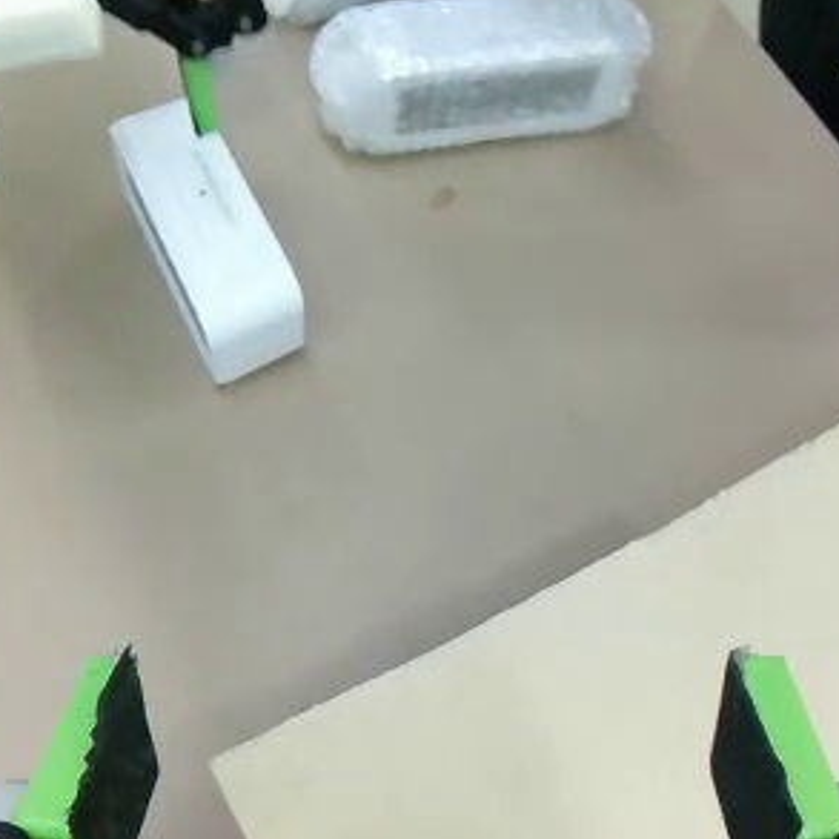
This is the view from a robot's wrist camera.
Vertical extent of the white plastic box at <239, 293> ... 7.1 cm
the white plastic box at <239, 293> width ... 5.2 cm
